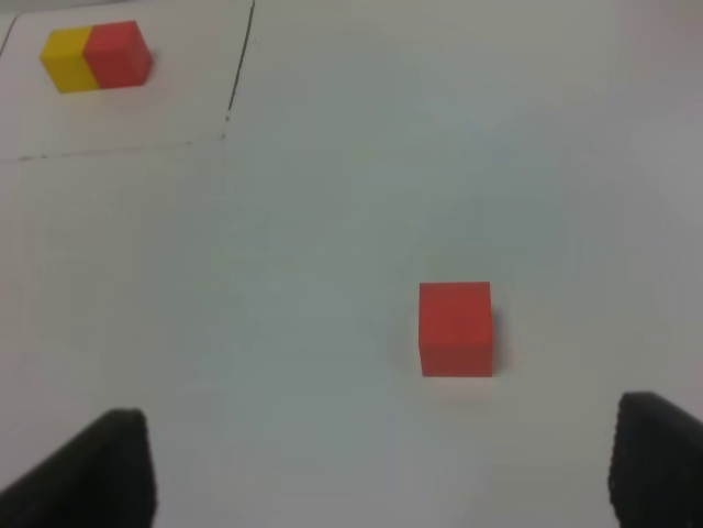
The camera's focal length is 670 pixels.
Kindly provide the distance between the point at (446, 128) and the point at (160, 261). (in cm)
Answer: Just about 23.7 cm.
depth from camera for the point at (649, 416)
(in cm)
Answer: Somewhere near 11.4 cm.
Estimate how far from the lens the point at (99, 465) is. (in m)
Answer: The depth is 0.107 m.
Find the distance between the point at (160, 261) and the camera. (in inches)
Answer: 18.5 in.
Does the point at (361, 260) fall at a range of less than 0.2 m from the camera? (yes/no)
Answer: No.
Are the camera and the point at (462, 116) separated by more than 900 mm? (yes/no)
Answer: No.
